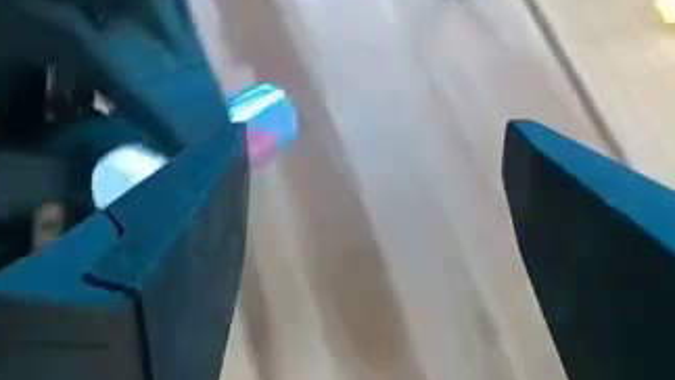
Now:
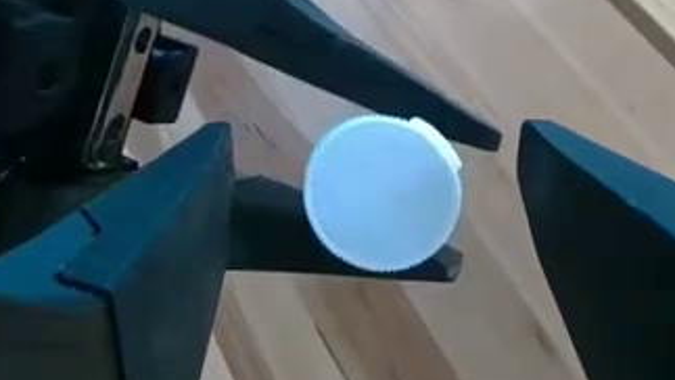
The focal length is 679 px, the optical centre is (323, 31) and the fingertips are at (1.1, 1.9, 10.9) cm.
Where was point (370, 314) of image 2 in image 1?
[355, 274]
